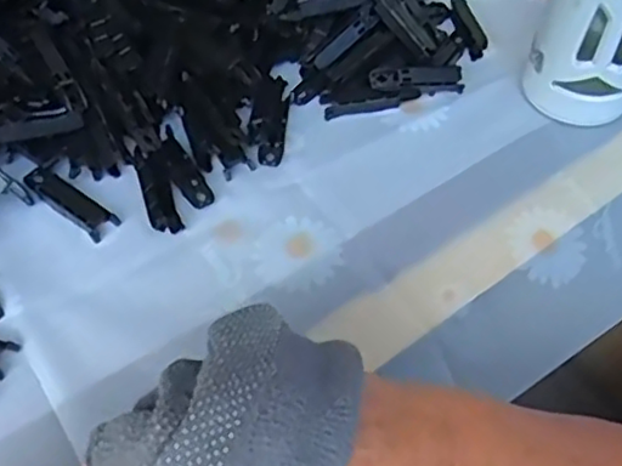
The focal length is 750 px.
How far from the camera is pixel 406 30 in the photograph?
491 mm

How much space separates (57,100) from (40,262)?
0.316 feet

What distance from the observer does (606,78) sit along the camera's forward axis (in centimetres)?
44.8

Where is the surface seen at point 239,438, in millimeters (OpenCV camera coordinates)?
(-23, 65, 241)

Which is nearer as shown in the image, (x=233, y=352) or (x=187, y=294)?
(x=233, y=352)

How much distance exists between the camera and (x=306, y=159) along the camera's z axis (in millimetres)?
459

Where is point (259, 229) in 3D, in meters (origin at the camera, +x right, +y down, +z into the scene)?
(-0.029, -0.002, 0.427)

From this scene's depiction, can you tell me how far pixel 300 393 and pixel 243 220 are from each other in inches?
7.39

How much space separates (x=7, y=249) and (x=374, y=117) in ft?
0.760

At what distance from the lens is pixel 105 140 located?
0.444 metres

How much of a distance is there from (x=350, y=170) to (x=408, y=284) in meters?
0.084

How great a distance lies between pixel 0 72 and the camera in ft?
1.480

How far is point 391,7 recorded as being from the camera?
1.605 feet

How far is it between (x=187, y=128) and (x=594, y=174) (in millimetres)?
251

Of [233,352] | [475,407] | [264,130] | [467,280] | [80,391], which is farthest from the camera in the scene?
[264,130]

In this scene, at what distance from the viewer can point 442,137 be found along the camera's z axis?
1.542 feet

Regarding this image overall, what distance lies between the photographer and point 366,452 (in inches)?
10.29

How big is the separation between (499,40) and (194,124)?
22.3 cm

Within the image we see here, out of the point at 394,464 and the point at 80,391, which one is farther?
the point at 80,391

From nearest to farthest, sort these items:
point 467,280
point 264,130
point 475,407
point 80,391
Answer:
1. point 475,407
2. point 80,391
3. point 467,280
4. point 264,130

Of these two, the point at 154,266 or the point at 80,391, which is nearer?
the point at 80,391

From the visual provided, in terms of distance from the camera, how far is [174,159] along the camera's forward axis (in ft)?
1.479

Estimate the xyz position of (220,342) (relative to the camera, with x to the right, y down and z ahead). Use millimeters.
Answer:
(-32, 38, 264)
